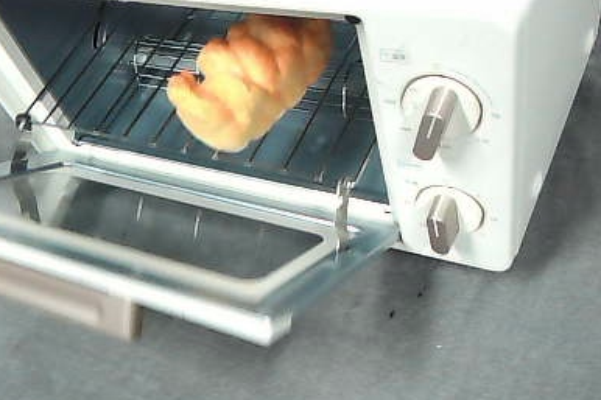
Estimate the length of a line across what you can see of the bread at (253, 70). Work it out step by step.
True size ≈ 5.3 cm
Opposite edges: (222, 37), (289, 109)
Size in the image = √((289 - 222)² + (109 - 37)²) = 98 px
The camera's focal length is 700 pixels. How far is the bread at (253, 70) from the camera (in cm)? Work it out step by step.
Distance from the camera = focal length × true size / size in the image = 700 × 5.3 / 98 = 37.9 cm
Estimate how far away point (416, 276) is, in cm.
44.7
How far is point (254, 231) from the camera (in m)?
0.50
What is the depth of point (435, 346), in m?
0.42
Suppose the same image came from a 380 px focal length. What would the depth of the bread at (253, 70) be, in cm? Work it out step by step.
Distance from the camera = focal length × true size / size in the image = 380 × 5.3 / 98 = 20.6 cm
